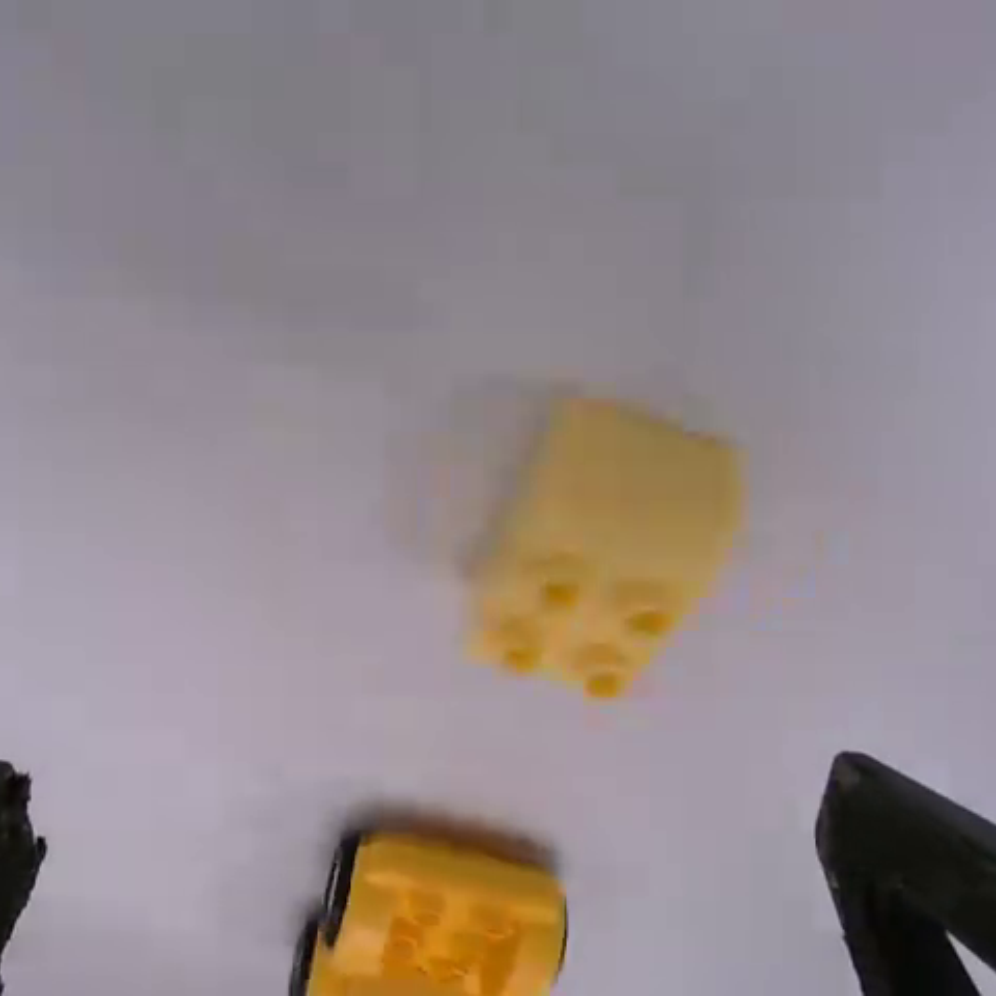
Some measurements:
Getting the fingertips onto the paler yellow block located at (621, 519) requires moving 3.1 centimeters to the right, 1.5 centimeters up and 4.4 centimeters forward.
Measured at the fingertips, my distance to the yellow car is 12.0 centimeters.
